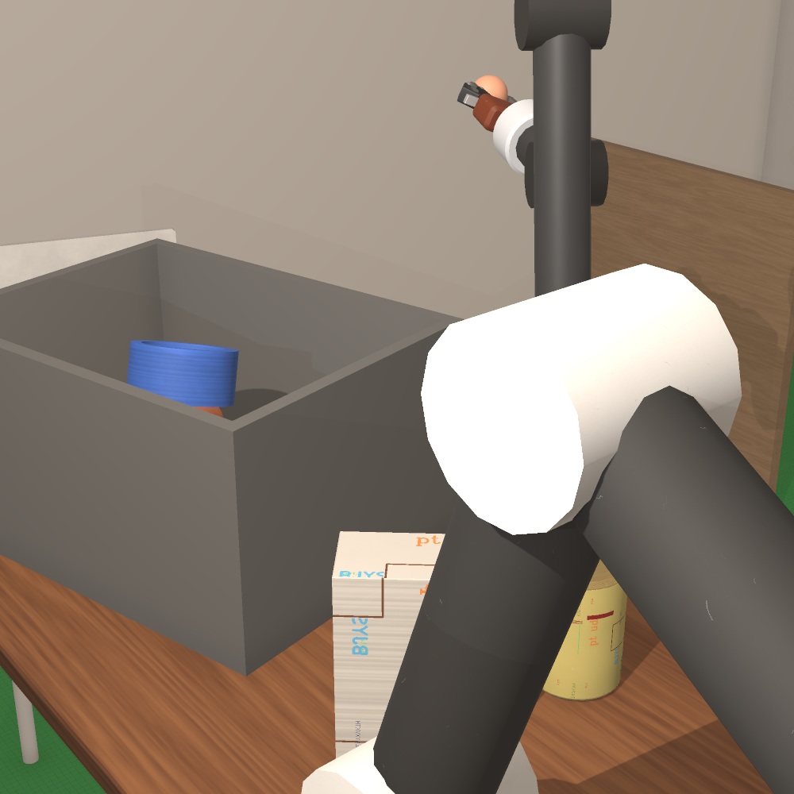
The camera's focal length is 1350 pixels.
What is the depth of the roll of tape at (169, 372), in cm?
115.2
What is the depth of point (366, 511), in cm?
117.7
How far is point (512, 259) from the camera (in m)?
4.29
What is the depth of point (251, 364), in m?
1.40
